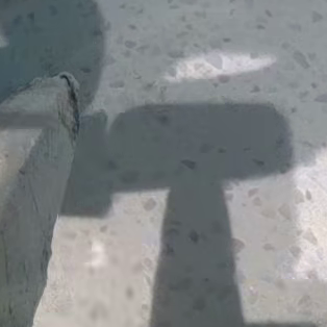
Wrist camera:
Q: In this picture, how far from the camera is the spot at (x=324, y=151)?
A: About 178 millimeters.
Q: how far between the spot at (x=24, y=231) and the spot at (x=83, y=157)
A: About 88 millimeters.
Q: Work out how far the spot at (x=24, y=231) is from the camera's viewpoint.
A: About 105 millimeters.
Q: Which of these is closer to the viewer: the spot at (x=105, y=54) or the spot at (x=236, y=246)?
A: The spot at (x=236, y=246).
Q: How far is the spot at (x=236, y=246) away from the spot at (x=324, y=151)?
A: About 35 millimeters.
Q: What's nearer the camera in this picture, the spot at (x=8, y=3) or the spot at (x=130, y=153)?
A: The spot at (x=130, y=153).
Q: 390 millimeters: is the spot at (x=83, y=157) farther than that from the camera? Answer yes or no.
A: No.
